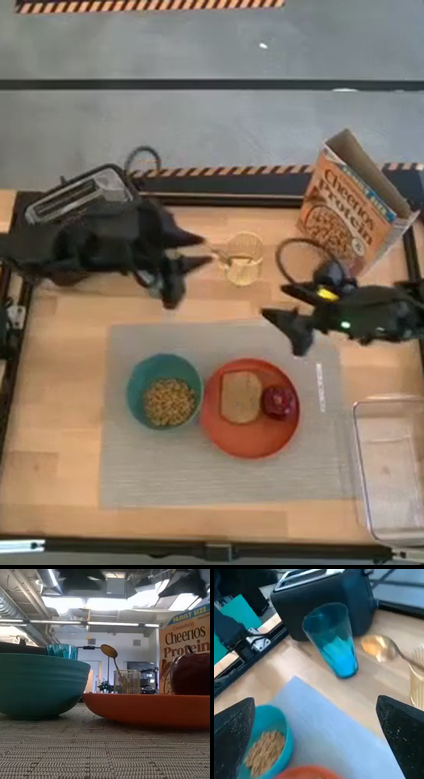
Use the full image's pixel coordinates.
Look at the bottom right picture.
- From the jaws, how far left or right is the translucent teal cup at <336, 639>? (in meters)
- right by 0.061 meters
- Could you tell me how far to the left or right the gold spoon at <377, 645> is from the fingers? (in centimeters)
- right by 10.1 centimeters
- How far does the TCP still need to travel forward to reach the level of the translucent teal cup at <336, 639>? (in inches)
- 10.3 inches
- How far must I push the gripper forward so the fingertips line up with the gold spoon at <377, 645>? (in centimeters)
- 16.8 centimeters
